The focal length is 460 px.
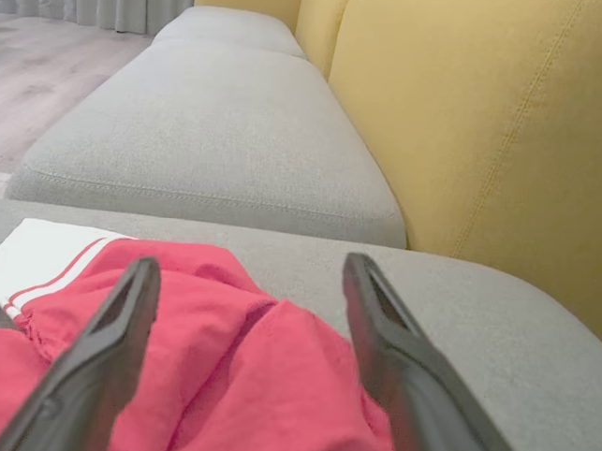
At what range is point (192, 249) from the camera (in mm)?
308

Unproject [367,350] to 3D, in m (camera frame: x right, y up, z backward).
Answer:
(0.012, -0.024, -0.090)

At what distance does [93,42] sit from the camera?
110.52 inches

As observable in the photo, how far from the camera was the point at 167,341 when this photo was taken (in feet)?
0.71

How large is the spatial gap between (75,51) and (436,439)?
115.96 inches

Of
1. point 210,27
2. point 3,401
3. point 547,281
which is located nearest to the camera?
point 3,401

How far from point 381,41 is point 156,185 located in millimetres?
683

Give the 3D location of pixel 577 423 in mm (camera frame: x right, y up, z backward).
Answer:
(185, -133, -326)

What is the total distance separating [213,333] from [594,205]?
1.766ft

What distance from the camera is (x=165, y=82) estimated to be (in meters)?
0.88

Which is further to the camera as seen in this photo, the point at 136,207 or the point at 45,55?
the point at 45,55

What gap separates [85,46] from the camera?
267.3 cm

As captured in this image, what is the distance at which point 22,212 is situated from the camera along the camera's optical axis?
0.40 m

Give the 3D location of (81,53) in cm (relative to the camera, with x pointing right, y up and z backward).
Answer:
(-123.8, 97.6, -248.8)

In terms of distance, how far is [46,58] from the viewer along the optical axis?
7.470ft

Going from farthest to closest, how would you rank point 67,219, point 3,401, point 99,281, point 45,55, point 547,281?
point 45,55, point 547,281, point 67,219, point 99,281, point 3,401

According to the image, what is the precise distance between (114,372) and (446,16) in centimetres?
78.6

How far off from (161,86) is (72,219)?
51.7 cm

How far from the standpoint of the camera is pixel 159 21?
11.037 ft

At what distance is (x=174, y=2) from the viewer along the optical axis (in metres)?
3.32

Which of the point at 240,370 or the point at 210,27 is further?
the point at 210,27

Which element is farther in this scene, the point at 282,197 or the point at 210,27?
the point at 210,27

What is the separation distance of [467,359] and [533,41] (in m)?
0.38
